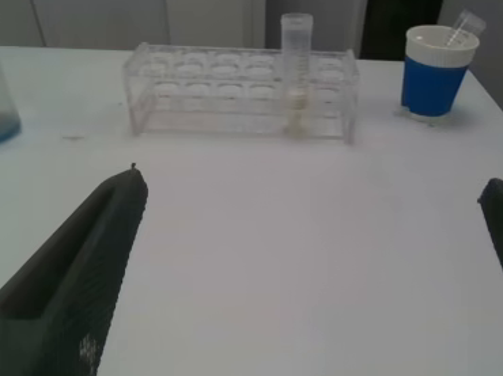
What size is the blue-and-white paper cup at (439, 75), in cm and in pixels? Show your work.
True size ≈ 10.4 cm
Endpoints: (436, 117), (444, 26)
Size in pixels = √((444 − 436)² + (117 − 26)²) = 91 px
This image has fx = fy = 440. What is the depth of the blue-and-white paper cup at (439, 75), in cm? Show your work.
Distance = focal length × true size / size in pixels = 440 × 10.4 / 91 = 50.3 cm
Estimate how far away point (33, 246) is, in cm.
34.4
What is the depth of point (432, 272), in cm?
33.5
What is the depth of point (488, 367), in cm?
27.5
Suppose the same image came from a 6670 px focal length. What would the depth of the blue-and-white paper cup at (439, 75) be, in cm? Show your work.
Distance = focal length × true size / size in pixels = 6670 × 10.4 / 91 = 762.3 cm
